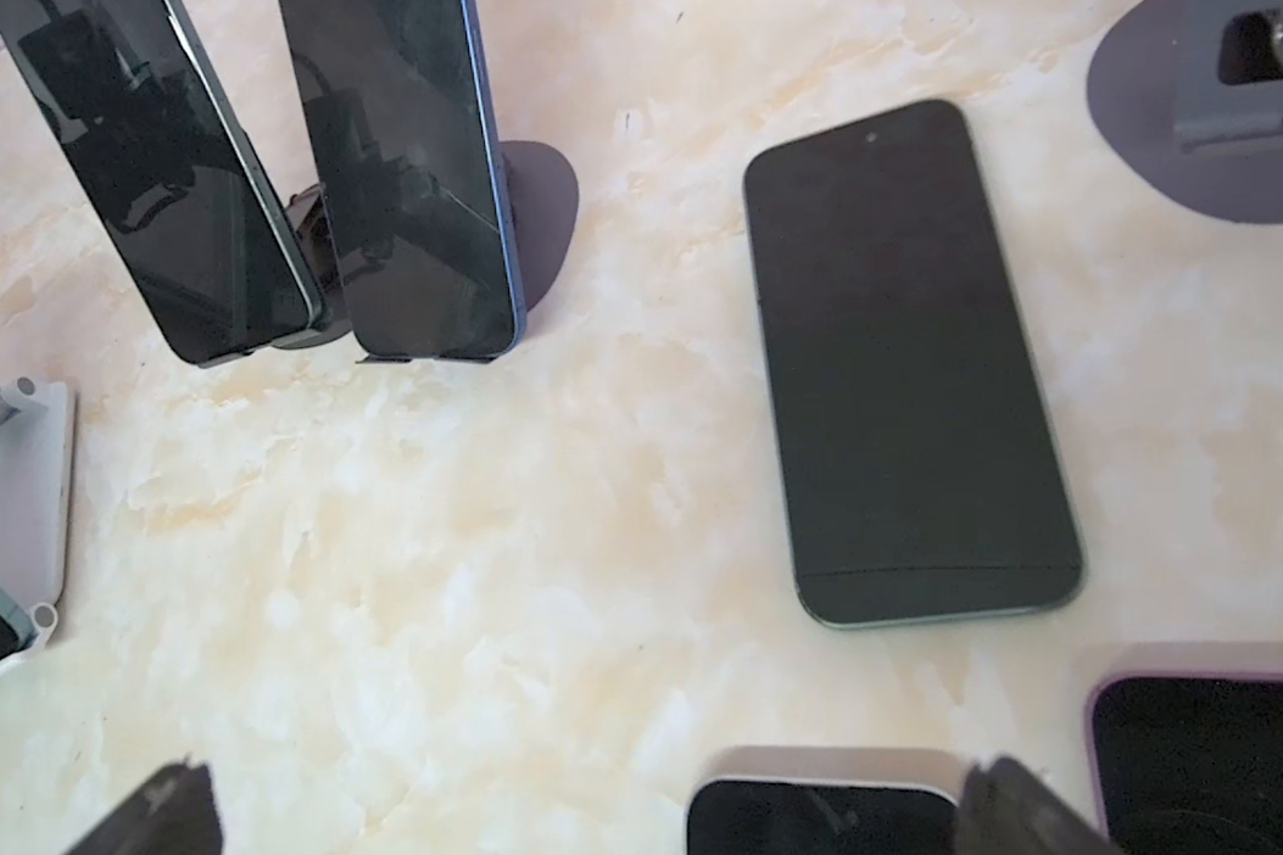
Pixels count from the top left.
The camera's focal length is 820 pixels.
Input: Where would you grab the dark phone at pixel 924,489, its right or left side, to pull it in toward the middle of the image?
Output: left
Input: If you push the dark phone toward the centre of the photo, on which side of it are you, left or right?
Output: right
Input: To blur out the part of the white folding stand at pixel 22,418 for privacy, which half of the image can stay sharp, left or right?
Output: right
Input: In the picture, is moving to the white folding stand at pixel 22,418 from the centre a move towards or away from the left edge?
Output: towards
